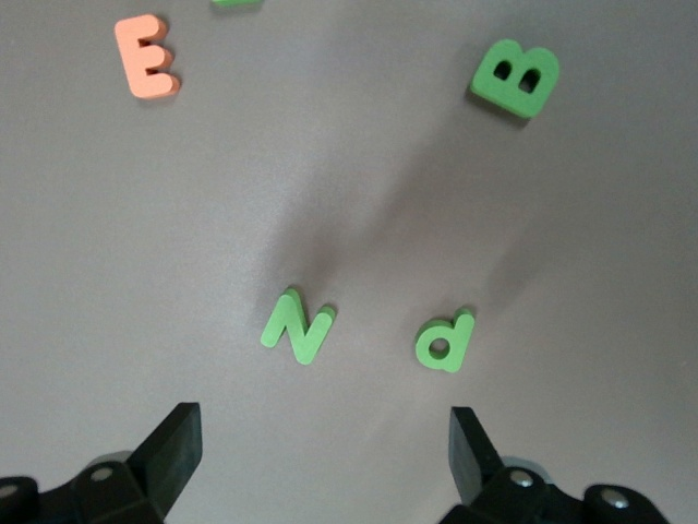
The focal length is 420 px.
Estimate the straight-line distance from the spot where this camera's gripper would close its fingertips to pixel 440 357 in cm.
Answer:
7.4

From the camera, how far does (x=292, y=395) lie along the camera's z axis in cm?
23.3

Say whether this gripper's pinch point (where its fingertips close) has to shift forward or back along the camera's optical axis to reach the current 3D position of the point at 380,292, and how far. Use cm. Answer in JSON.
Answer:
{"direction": "forward", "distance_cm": 4.7}

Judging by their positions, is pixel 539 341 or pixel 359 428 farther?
pixel 359 428

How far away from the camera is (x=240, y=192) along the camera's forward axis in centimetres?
20.4

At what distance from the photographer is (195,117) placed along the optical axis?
0.196 meters

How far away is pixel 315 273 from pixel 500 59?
0.124 m

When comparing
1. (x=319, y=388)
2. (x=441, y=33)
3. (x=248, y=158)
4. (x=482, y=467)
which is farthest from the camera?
(x=319, y=388)

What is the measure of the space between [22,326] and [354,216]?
0.654 ft

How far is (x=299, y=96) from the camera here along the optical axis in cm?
18.9

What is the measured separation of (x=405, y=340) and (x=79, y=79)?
0.657ft

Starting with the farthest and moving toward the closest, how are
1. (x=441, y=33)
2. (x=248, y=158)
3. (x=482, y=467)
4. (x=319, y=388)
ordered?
(x=319, y=388) → (x=248, y=158) → (x=441, y=33) → (x=482, y=467)

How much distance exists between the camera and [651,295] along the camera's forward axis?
19.9cm

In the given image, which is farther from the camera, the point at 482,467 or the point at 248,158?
the point at 248,158

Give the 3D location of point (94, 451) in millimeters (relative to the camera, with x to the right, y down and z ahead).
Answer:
(-158, 113, 257)

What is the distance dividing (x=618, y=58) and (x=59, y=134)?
10.08 inches

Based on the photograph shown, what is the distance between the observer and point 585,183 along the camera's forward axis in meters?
0.188

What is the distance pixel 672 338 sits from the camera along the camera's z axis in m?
0.204

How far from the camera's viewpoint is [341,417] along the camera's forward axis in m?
0.234

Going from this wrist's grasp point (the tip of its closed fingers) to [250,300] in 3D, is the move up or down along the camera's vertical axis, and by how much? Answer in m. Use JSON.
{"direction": "up", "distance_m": 0.045}

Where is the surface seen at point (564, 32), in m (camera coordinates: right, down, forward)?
(0.088, -0.097, 0.173)

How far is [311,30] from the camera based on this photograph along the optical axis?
0.181 metres

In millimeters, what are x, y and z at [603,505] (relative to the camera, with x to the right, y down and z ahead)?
(56, 53, 93)

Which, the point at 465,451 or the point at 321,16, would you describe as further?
the point at 321,16

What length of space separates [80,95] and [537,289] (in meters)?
0.237

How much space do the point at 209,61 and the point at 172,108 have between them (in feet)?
0.091

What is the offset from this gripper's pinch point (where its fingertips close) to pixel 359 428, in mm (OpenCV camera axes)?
(14, 28, 70)
